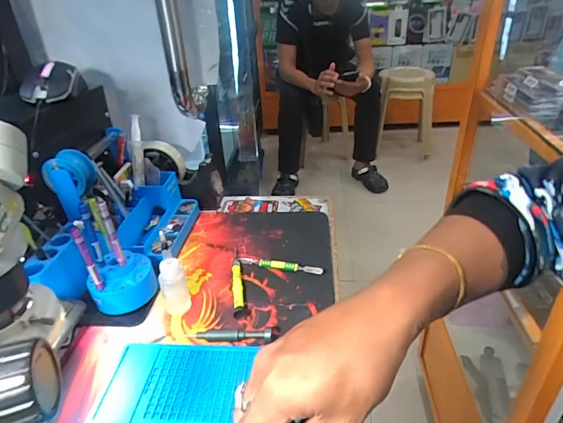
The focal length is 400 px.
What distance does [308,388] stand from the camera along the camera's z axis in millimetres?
237

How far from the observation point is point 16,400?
0.714ft

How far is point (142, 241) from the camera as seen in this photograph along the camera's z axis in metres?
0.595

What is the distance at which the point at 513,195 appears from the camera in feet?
1.128

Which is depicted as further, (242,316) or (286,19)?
(286,19)

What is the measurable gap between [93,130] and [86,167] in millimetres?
114

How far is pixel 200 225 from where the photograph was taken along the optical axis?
0.642 m

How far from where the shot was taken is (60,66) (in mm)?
536

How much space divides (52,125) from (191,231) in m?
0.236

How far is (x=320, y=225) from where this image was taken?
632mm

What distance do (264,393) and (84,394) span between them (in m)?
0.251

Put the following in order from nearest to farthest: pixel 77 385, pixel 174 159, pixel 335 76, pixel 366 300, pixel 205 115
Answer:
1. pixel 366 300
2. pixel 77 385
3. pixel 174 159
4. pixel 205 115
5. pixel 335 76

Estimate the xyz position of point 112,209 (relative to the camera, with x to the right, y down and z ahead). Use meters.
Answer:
(-0.231, -0.002, 0.549)

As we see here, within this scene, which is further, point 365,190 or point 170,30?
point 365,190

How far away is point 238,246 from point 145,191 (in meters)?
0.166

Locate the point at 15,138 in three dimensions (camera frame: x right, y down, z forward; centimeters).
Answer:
(-20.3, -5.6, 30.8)

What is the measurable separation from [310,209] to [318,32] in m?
1.612

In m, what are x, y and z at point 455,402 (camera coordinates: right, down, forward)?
(0.439, 0.480, 1.015)

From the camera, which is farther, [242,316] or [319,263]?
[319,263]

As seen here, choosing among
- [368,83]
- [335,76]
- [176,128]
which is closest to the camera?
[176,128]

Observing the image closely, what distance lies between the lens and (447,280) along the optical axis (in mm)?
284

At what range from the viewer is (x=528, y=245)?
0.332 m

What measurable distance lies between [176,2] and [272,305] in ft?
1.402
